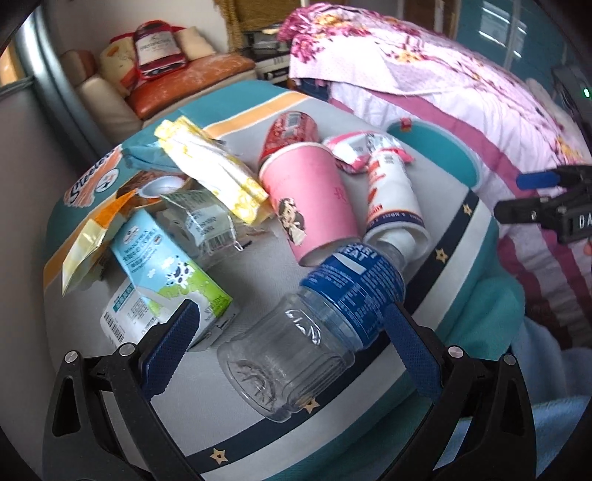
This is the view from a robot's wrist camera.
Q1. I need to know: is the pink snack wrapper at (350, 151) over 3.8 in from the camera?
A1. yes

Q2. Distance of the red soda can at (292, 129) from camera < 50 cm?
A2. yes

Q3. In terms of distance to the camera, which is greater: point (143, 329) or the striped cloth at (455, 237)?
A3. striped cloth at (455, 237)

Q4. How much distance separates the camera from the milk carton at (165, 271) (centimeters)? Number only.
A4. 14.6

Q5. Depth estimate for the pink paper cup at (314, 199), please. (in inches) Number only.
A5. 6.4

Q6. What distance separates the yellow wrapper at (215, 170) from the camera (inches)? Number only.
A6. 7.0

